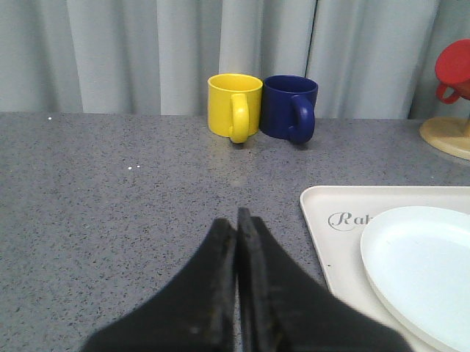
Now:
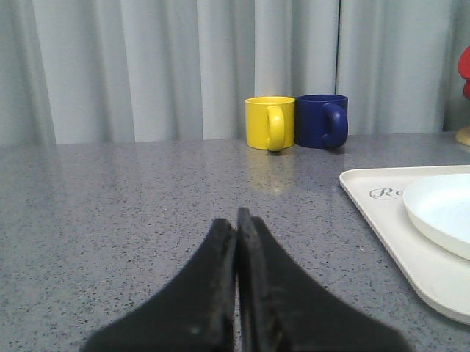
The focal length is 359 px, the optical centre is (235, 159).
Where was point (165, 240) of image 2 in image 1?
[111, 292]
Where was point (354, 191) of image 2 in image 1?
[313, 215]
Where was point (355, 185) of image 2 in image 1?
[314, 206]
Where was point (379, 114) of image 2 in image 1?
[348, 97]
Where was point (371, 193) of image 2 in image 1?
[330, 219]
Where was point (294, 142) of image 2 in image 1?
[259, 129]
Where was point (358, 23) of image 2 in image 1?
[338, 0]
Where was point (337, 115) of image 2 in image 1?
[305, 111]
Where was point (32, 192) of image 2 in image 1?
out of view
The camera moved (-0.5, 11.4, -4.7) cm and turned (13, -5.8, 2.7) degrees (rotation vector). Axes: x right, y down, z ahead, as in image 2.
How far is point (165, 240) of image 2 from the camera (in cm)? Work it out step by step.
Match in image 1: (111, 292)
Lens distortion: small
Without the rotation = (111, 292) rotated by (-13, 5.8, -2.7) degrees = (147, 395)
Shift in y = 395 - 240 = 155 px
Pixels from centre = 395 - 159 = 236 px
Depth = (focal length * move down - pixels from centre * move ahead) / shift = (359 * 11.4 - 236 * (-4.7)) / 155 = (4092.6 - (-1109.2)) / 155 = 5201.8 / 155 = 33.6 cm
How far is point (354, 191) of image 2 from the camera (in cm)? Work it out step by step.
Match in image 1: (313, 215)
Lens distortion: small
Without the rotation = (313, 215) rotated by (-13, 5.8, -2.7) degrees = (363, 301)
Shift in y = 301 - 191 = 110 px
Pixels from centre = 301 - 159 = 142 px
Depth = (focal length * move down - pixels from centre * move ahead) / shift = (359 * 11.4 - 142 * (-4.7)) / 110 = (4092.6 - (-667.4)) / 110 = 4760 / 110 = 43.3 cm
